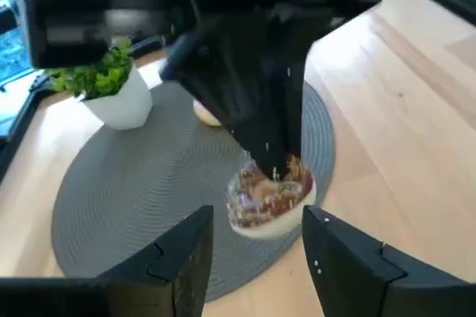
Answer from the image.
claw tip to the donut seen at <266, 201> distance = 5 centimetres.
